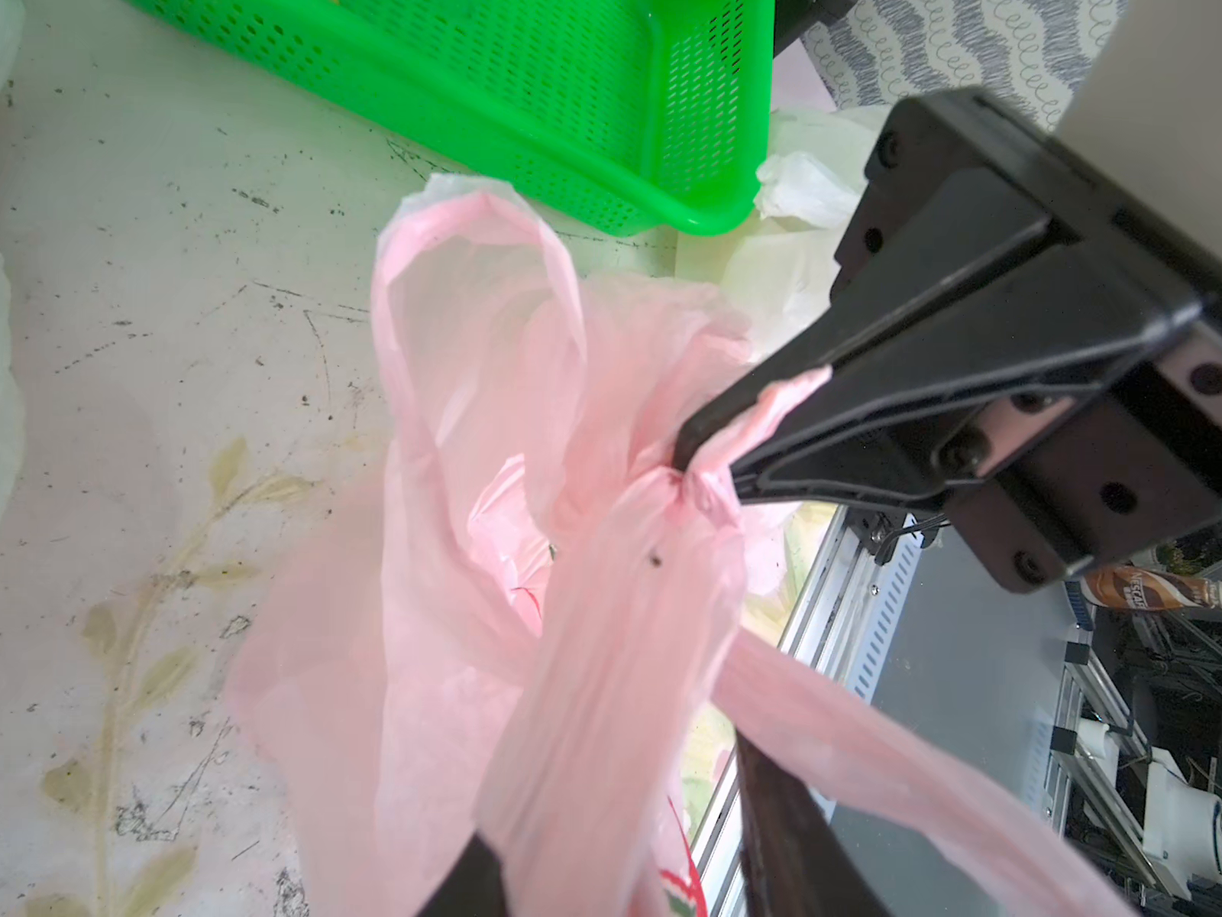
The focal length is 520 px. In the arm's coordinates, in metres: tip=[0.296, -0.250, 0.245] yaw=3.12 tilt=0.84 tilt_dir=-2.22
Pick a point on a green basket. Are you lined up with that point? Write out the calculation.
Green basket: at (605, 103)
Going straight down, the gripper lands at: (424, 610)
Gap right in the image ≈ 0.101 m
Gap up in the image ≈ 0.339 m
Image right, in the arm's axes = (cos(yaw), sin(yaw)) = (cos(3.12), sin(3.12)) = (-1.000, 0.022)
Image up, in the arm's axes = (-sin(yaw), cos(yaw)) = (-0.022, -1.000)
Move = gap right * image right + gap up * image up = 0.101 * (-1.000, 0.022) + 0.339 * (-0.022, -1.000) = (-0.108, -0.337) m
Goal = tip + move = (0.296, -0.250) + (-0.108, -0.337) = (0.188, -0.587) m
Distance to move = sqrt((-0.108)^2 + (-0.337)^2) = 0.354 m
Lined up (within 0.02 m)? 0.354 >= 0.02, so no
